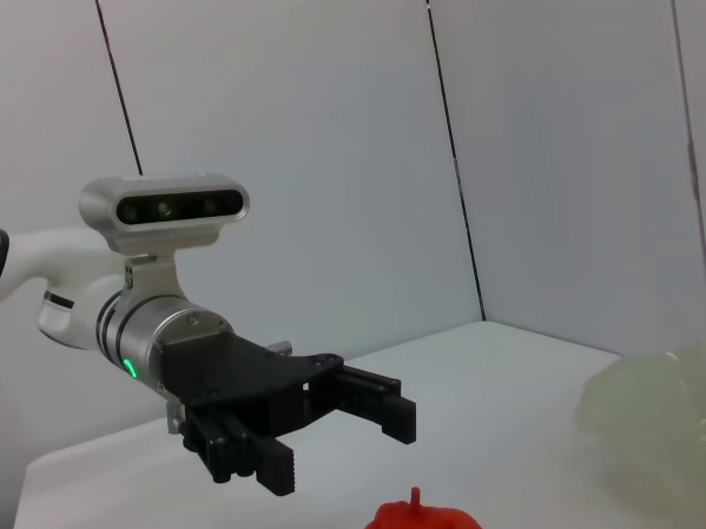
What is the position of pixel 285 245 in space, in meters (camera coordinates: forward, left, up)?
(0.900, 0.085, 0.024)

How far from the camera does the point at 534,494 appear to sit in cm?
49.8

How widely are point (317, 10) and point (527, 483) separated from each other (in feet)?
2.056

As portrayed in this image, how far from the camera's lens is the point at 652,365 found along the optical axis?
1.809 ft

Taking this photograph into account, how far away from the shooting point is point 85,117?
0.816m

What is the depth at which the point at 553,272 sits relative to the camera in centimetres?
82.0

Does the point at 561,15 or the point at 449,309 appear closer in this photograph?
the point at 561,15

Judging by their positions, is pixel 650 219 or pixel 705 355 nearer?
pixel 705 355

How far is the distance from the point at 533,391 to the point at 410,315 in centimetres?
29.2

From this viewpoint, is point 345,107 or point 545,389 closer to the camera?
point 545,389

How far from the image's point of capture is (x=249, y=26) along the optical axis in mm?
865

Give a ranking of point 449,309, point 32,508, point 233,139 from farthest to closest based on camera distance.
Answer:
point 449,309 > point 233,139 > point 32,508

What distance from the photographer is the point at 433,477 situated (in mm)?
553

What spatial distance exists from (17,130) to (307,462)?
1.602 feet

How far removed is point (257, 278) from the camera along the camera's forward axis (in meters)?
0.892

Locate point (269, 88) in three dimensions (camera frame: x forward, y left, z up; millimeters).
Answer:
(877, 102, 214)

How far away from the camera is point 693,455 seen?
1.529ft

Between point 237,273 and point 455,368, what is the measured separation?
11.44 inches

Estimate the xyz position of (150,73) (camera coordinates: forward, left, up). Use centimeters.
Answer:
(83.5, 23.4, 22.0)

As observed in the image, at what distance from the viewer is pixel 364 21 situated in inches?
35.82

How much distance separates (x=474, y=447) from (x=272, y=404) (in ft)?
0.975

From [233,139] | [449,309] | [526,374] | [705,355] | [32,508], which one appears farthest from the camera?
[449,309]

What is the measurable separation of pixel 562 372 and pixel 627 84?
28.5 cm
